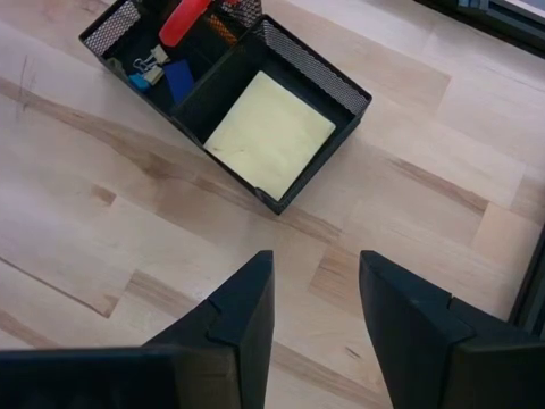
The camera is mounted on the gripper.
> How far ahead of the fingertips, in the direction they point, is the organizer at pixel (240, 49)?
0.208 m
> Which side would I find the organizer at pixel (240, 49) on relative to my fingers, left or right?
left
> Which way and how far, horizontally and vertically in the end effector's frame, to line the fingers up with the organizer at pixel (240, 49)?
0.049 m left / 0.066 m up
